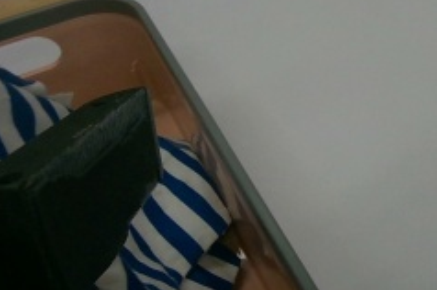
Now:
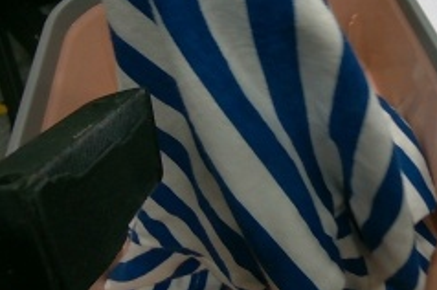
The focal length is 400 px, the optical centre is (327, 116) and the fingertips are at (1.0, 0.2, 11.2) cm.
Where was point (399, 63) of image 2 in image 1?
[178, 100]
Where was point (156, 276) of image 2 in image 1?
out of view
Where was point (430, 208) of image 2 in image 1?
[219, 231]
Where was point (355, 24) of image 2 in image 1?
[137, 70]
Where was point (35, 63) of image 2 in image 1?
out of view
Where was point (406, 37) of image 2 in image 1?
[171, 75]
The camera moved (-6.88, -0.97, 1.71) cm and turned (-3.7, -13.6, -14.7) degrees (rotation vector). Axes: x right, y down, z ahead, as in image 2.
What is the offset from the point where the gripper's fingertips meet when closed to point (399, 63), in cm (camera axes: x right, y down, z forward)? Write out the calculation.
In image 1: (178, 100)
Lens distortion: small
With the camera's turn undone = (178, 100) rotated by (3.7, 13.6, 14.7) degrees = (289, 52)
Parallax in x = 289 − 399 = -110 px
Pixels from centre = 289 − 327 = -38 px
Depth = (focal length × move right − pixels from centre × move ahead) / parallax = (400 × (-6.88) − (-38) × 1.71) / (-110) = (-2752 − (-64.98)) / (-110) = -2687.02 / (-110) = 24.4 cm
Right of the camera = (x − centre x) × depth / focal length = (399 − 327) × 24.4 / 400 = 4.4 cm
Down from the camera = (y − centre y) × depth / focal length = (63 − 116) × 24.4 / 400 = -3.2 cm
Offset = (right, down, depth) − fingertips = (4.4, -3.2, 24.4) − (1.0, 0.2, 11.2) = (3.4, -3.4, 13.2) cm
If I closed now, would that point be between the fingertips? no
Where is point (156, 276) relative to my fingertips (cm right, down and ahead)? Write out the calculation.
In image 1: out of view, so can't triangulate
Estimated depth ≈ 20.9 cm
Right of the camera ≈ -9.0 cm
Down from the camera ≈ 8.5 cm
Offset = (right, down, depth) − fingertips = (-9.0, 8.5, 20.9) − (1.0, 0.2, 11.2) = (-10.0, 8.3, 9.7) cm
If I closed now, would that point be between the fingertips? no
